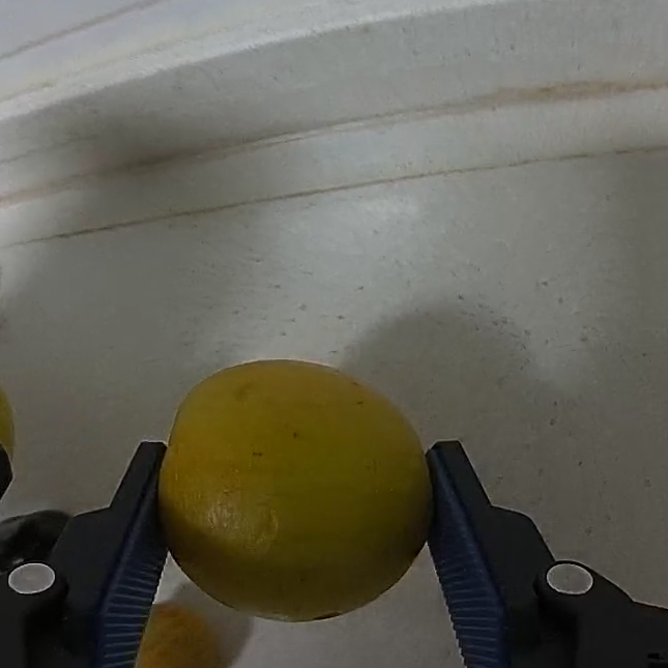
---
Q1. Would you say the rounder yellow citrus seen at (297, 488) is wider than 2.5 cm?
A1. Yes

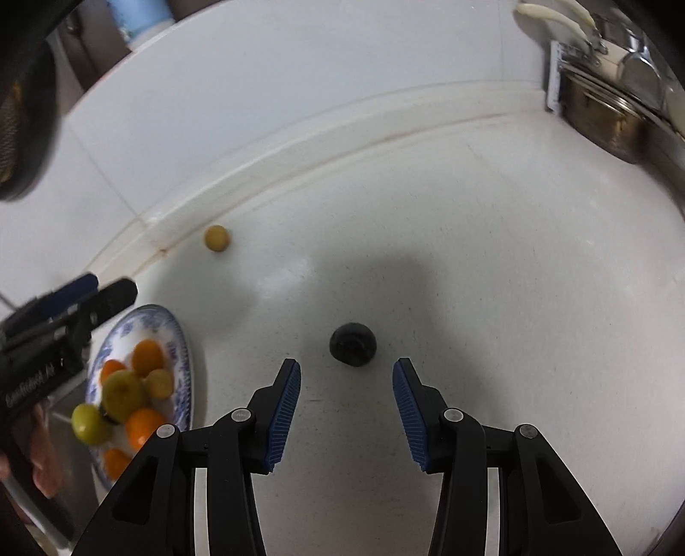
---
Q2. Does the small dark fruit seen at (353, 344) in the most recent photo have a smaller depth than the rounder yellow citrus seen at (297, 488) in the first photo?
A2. No

